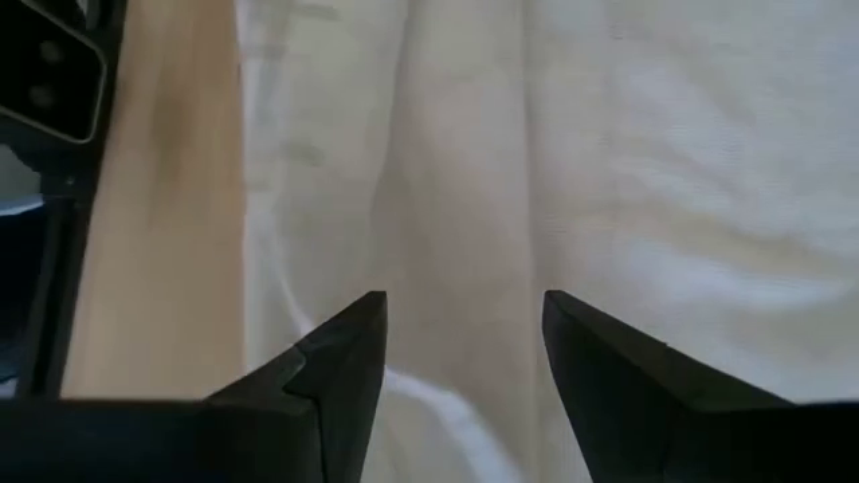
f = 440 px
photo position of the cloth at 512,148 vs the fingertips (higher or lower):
Higher
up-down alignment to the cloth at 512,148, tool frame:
Up by 3 centimeters
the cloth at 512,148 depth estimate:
17 centimeters
